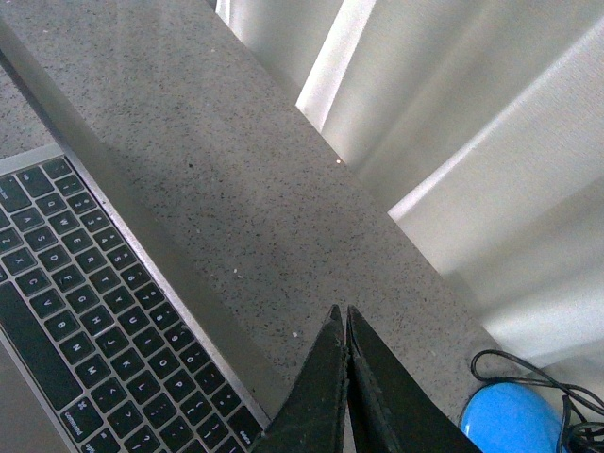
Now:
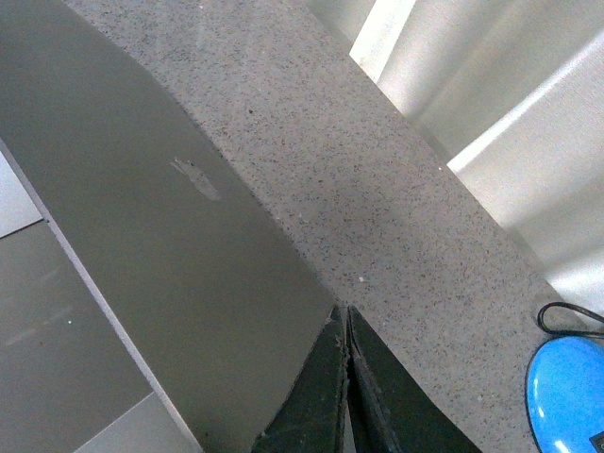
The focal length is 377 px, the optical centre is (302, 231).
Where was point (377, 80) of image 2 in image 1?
[320, 129]
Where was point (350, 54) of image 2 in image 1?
[296, 104]
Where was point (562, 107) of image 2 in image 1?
[482, 168]
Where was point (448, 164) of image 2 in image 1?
[389, 212]
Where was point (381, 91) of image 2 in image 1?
[325, 140]
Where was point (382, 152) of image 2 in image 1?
[323, 202]
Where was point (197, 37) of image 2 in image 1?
[140, 90]
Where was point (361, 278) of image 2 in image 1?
[295, 334]
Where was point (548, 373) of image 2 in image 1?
[480, 420]
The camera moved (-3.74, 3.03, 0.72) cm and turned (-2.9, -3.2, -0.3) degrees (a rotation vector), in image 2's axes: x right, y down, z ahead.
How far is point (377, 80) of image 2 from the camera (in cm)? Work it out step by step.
In image 1: (320, 129)
Lens distortion: small
With the camera's turn undone = (320, 129) rotated by (2.9, 3.2, 0.3) degrees = (342, 108)
Shift in x = 342 − 377 = -35 px
Pixels from centre = 342 − 302 = 40 px
Depth = (focal length × move right − pixels from centre × move ahead) ÷ shift = (377 × (-3.74) − 40 × 0.72) ÷ (-35) = (-1409.98 − 28.8) ÷ (-35) = -1438.78 ÷ (-35) = 41.1 cm
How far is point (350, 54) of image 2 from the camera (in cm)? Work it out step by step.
In image 1: (296, 104)
Lens distortion: small
With the camera's turn undone = (296, 104) rotated by (2.9, 3.2, 0.3) degrees = (318, 82)
Shift in x = 318 − 350 = -32 px
Pixels from centre = 318 − 302 = 16 px
Depth = (focal length × move right − pixels from centre × move ahead) ÷ shift = (377 × (-3.74) − 16 × 0.72) ÷ (-32) = (-1409.98 − 11.52) ÷ (-32) = -1421.5 ÷ (-32) = 44.4 cm
